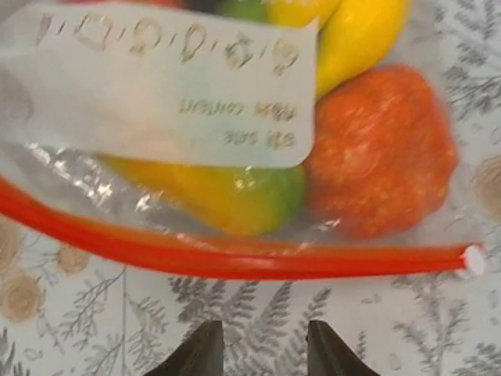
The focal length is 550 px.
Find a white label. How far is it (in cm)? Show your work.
Location: (124, 79)
Edges: (119, 156), (136, 5)
Size in the image = √((136 - 119)² + (156 - 5)²) = 152 px
Actual size ≈ 5.1 cm
Depth = focal length × actual size / size in the image = 550 × 5.1 / 152 = 18.5 cm
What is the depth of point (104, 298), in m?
0.314
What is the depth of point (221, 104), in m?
0.197
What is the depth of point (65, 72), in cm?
17.8
